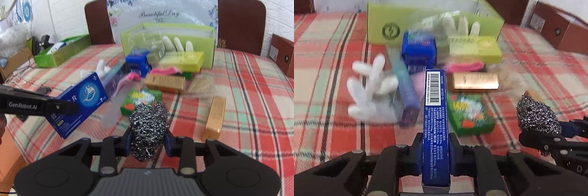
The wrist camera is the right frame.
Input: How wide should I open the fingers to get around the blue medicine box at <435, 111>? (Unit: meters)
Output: 0.017 meters.
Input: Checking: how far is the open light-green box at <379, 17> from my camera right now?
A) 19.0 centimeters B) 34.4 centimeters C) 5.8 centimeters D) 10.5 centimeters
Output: B)
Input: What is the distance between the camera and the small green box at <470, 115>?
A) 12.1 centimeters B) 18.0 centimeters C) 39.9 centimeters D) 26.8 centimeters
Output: D)
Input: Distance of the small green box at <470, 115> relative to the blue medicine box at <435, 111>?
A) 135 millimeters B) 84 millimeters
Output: A)
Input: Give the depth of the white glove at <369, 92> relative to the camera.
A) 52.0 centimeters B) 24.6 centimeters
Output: B)
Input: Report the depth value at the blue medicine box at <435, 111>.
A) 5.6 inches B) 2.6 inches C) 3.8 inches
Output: A)
